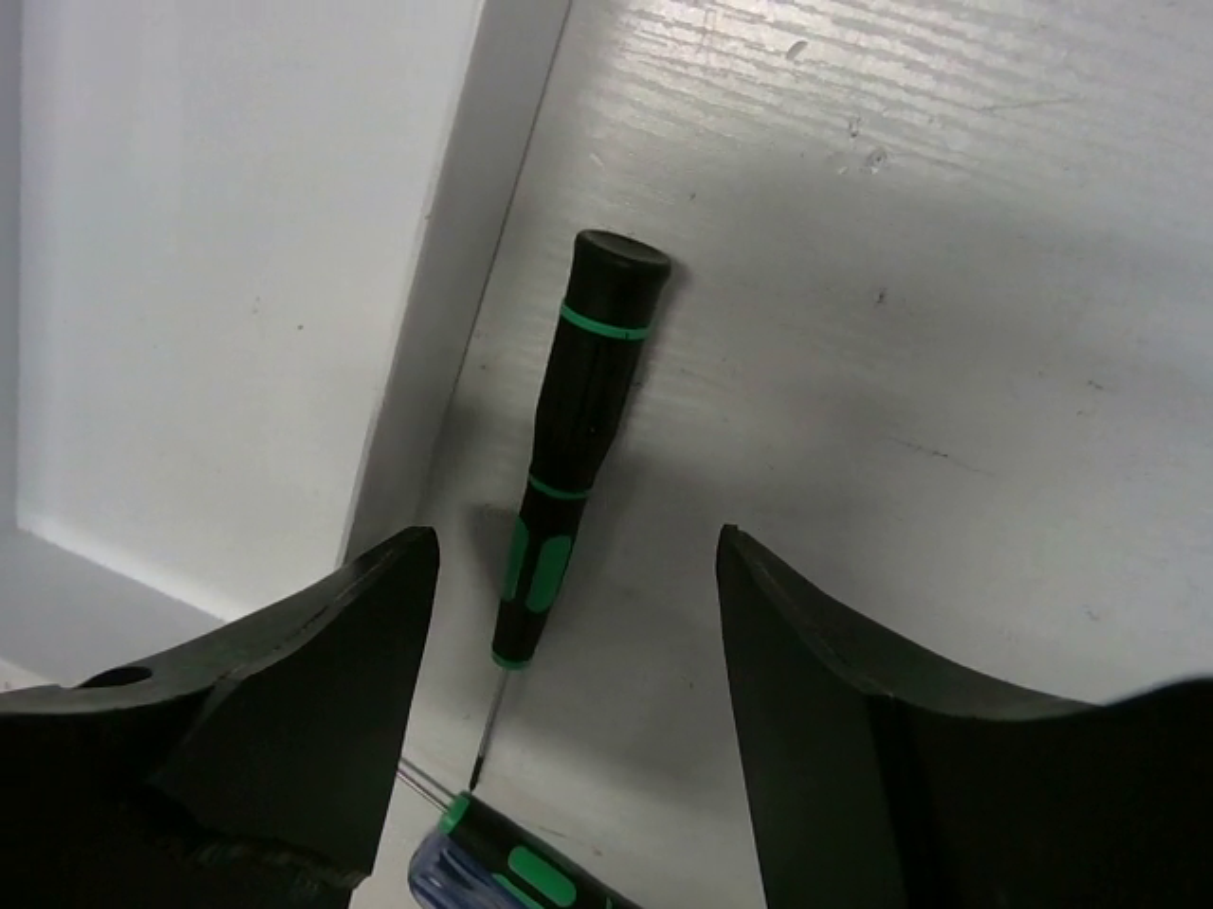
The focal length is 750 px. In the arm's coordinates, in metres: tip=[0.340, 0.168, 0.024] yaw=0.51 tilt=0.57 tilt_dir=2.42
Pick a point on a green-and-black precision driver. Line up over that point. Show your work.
Green-and-black precision driver: at (616, 279)
Spot straight below the gripper: (581, 537)
Gap right in the image ~ 0.008 m
Gap up in the image ~ 0.054 m
Image right, in the arm's axes = (cos(yaw), sin(yaw)) = (cos(0.51), sin(0.51)) = (0.873, 0.488)
Image up, in the arm's axes = (-sin(yaw), cos(yaw)) = (-0.488, 0.873)
Move = gap right * image right + gap up * image up = 0.008 * (0.873, 0.488) + 0.054 * (-0.488, 0.873) = (-0.019, 0.051) m
Goal = tip + move = (0.340, 0.168) + (-0.019, 0.051) = (0.321, 0.219) m
Length of the move = sqrt((-0.019)**2 + 0.051**2) = 0.054 m
Lined up already (within 0.02 m)? 0.054 >= 0.02, so no
